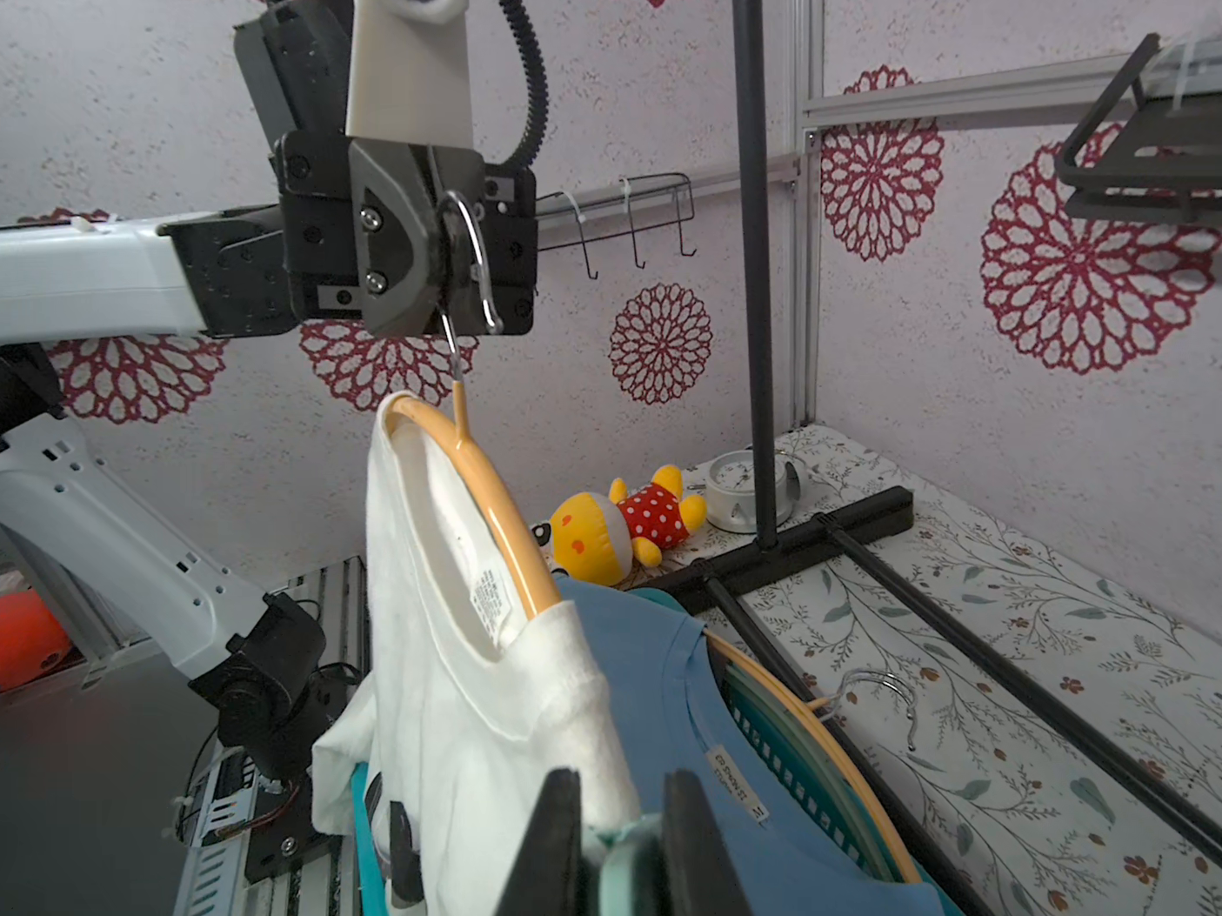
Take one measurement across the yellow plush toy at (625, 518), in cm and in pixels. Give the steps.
True size ≈ 10.9 cm
Edges: (612, 484), (643, 565)
Size in pixels = √((643 − 612)² + (565 − 484)²) = 87 px
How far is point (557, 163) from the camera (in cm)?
71.9
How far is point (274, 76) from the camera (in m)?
0.26
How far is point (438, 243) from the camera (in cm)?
19.7
